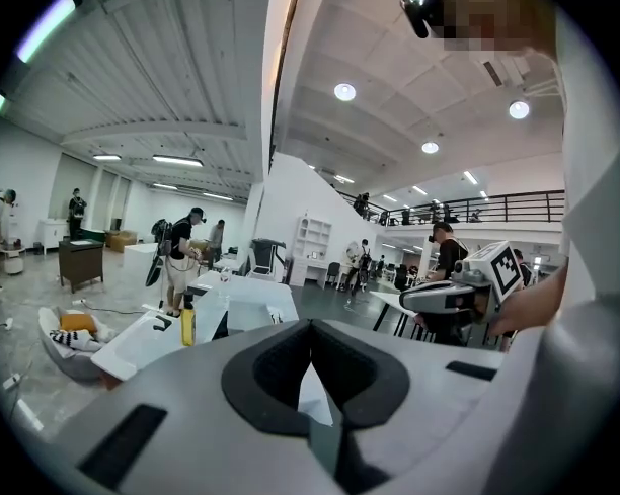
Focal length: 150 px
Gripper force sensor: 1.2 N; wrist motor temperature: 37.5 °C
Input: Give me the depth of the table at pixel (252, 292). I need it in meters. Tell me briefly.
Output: 1.08 m from the camera.
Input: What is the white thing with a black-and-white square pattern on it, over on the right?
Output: It's a block with a printed square marker, attached to a hand-held device.
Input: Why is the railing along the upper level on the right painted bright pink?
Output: The railing on the upper level is actually dark, not bright pink.
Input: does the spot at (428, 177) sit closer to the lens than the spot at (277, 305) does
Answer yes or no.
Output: no
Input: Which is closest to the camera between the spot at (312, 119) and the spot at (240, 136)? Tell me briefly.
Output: Going with the spot at (240, 136).
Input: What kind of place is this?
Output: A large indoor workspace
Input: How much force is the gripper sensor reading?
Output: The gripper force sensor reads 1.2 N.
